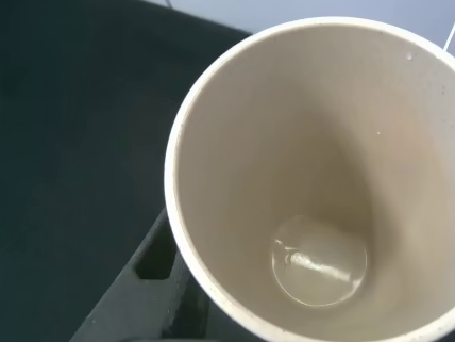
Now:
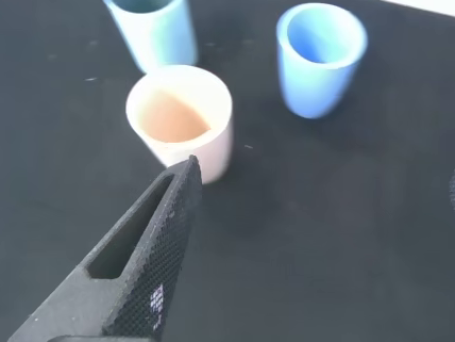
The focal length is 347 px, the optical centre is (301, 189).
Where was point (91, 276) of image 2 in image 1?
on the gripper
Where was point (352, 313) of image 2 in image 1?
out of view
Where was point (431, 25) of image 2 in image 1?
out of view
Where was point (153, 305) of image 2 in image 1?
on the gripper
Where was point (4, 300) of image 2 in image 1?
out of view
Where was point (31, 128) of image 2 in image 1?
[140, 234]
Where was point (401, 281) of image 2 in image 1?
out of view
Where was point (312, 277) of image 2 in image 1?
out of view
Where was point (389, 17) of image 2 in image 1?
out of view
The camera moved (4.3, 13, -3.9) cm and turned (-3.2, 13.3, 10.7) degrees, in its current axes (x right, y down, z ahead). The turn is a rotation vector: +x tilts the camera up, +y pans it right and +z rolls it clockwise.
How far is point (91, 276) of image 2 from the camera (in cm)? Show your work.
Same point in image 1: it moves with the camera, so can't triangulate
Depth by eye ≈ 7.9 cm
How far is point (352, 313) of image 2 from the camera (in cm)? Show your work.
Same point in image 1: out of view, so can't triangulate
Depth by eye ≈ 32.5 cm
